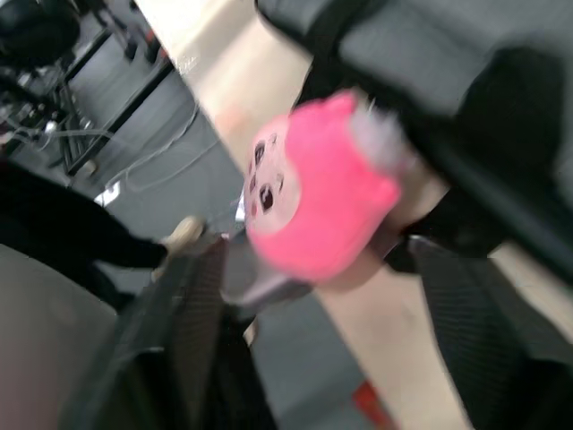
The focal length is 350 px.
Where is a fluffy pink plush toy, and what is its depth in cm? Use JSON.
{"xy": [319, 192], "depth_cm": 15.8}
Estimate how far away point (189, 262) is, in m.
0.081
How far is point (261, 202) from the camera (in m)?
0.184
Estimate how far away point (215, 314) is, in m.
0.092
